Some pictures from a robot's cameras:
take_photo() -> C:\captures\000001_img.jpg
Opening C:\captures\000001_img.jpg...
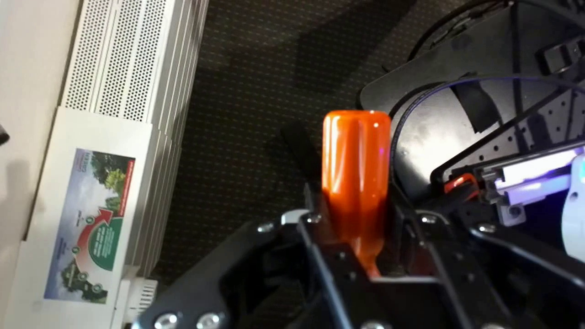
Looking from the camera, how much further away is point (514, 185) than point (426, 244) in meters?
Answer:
0.281 m
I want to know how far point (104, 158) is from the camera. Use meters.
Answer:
0.441 m
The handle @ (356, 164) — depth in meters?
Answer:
0.143 m
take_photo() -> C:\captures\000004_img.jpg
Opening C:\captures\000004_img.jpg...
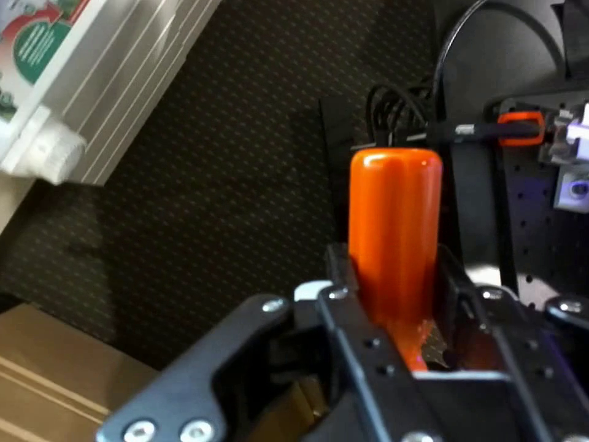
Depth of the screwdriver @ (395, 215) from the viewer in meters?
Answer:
0.140 m
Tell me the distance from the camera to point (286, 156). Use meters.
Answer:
1.105 m
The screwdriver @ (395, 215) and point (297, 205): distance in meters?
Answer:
0.967 m
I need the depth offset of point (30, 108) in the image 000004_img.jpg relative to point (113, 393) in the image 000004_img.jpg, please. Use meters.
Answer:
-0.391 m
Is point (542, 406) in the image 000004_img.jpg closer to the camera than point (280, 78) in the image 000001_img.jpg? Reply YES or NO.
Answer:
YES
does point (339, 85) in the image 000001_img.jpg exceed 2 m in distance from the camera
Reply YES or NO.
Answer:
NO
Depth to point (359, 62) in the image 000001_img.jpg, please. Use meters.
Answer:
1.210 m
